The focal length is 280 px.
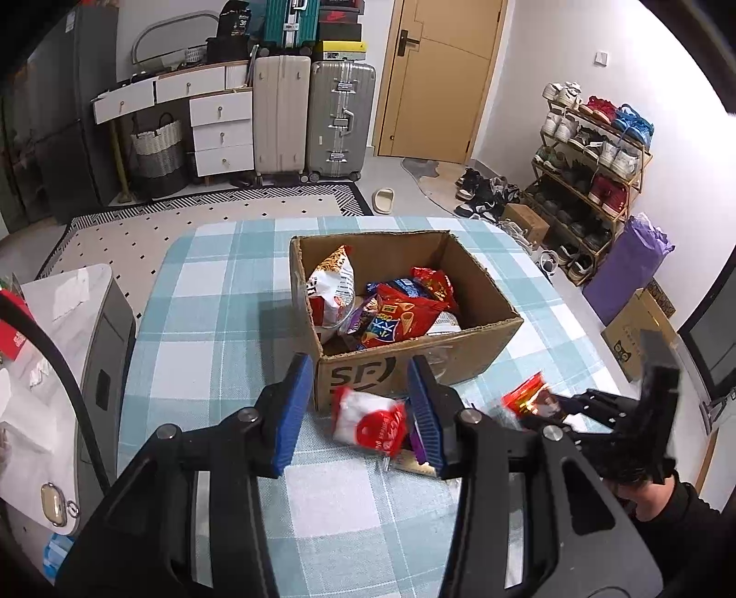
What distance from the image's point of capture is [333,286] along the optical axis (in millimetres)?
342

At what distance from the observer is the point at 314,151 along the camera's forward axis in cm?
168.3

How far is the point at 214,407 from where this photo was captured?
0.300 meters

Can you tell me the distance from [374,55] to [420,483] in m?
2.559

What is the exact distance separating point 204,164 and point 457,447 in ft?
6.827

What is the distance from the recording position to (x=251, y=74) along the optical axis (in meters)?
1.241

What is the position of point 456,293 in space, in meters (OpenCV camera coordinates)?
(0.142, 0.004, 0.406)

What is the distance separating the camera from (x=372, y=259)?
410 millimetres

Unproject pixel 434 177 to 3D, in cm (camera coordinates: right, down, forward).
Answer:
(61.7, -94.3, 217.5)

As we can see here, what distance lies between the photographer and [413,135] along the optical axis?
2.312m

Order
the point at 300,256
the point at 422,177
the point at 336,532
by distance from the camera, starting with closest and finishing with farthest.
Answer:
the point at 336,532 < the point at 300,256 < the point at 422,177

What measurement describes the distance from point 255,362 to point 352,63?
1.804 meters

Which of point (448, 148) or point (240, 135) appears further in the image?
point (448, 148)

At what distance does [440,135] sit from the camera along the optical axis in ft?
7.742

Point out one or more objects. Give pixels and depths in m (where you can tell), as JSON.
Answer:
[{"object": "red cookie packet", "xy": [525, 396]}, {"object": "cardboard box", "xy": [479, 336], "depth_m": 0.292}]

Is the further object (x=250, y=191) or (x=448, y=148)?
(x=448, y=148)

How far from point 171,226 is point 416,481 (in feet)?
5.809

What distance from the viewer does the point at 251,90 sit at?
1.308m
